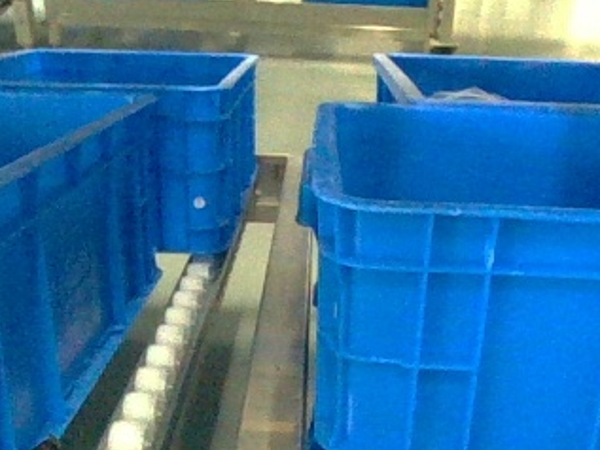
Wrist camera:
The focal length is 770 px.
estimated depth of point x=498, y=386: 0.351 m.
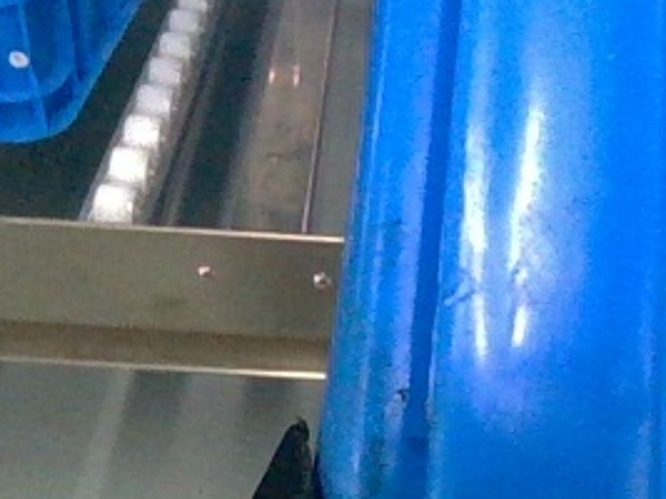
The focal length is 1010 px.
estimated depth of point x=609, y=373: 0.066 m.
